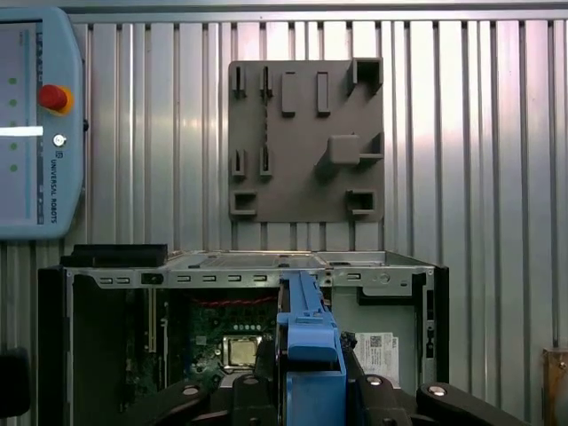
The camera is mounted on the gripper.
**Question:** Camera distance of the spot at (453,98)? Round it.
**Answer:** 48 cm.

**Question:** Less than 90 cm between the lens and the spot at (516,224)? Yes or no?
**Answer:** Yes.

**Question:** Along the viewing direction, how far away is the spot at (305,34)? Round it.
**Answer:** 48 cm.

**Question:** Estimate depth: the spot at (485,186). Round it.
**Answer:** 48 cm.

